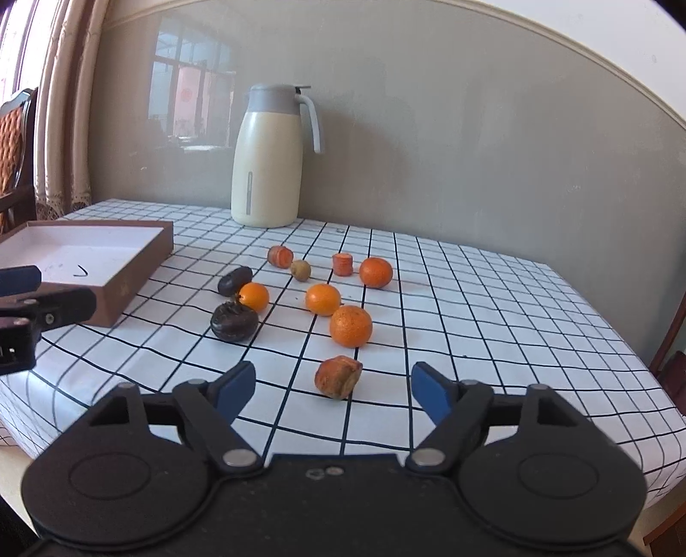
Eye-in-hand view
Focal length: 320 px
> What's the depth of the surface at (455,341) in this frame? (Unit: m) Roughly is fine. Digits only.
0.33
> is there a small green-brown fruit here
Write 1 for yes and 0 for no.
1
